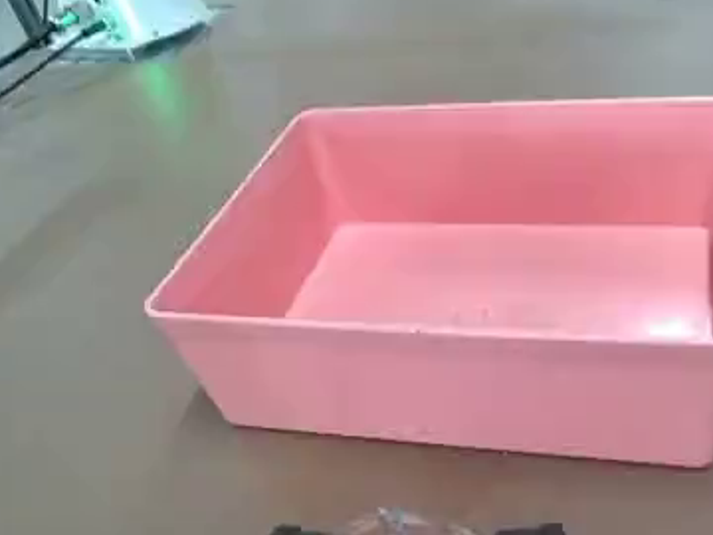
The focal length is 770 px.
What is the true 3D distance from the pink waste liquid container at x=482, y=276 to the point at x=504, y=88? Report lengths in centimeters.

about 32.0 centimeters

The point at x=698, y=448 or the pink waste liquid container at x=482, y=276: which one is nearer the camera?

the point at x=698, y=448

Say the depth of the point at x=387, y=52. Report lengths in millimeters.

about 946 millimeters

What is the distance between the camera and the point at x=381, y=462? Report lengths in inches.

about 17.6 inches

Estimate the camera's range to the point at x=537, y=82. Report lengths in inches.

about 31.4 inches

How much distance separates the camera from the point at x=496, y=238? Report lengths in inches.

about 23.3 inches

